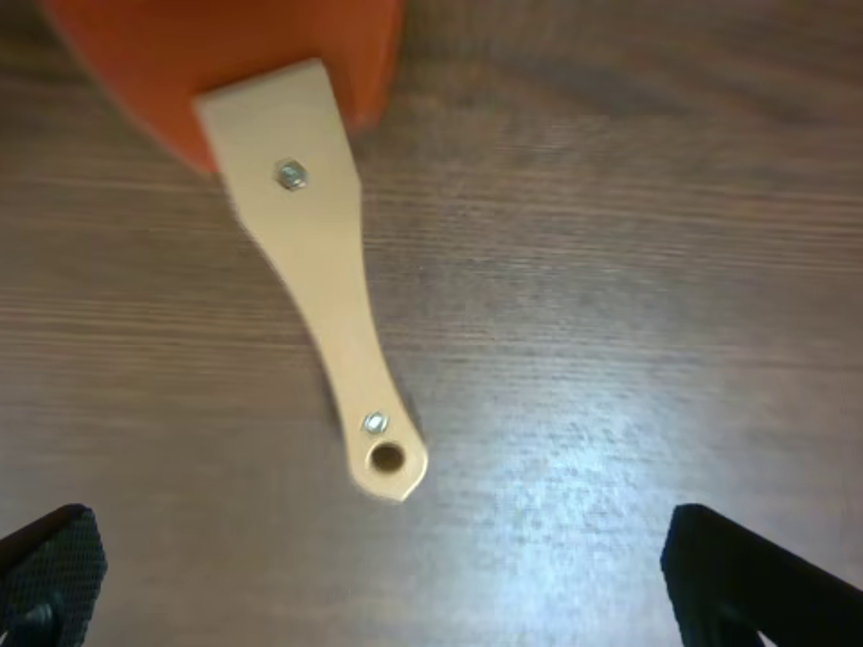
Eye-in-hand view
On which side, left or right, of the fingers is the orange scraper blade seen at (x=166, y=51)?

left

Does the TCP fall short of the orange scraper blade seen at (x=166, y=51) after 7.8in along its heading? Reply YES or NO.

NO

